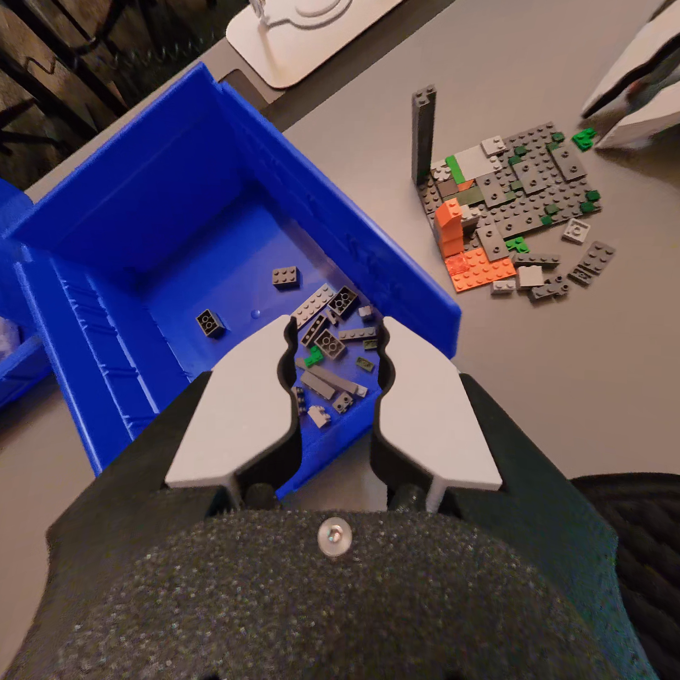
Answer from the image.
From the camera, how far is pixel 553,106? 263 millimetres
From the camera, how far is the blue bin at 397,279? 175 millimetres
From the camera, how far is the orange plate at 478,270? 240 millimetres
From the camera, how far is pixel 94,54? 1711 millimetres
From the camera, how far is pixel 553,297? 228 millimetres
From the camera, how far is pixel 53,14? 1866 millimetres
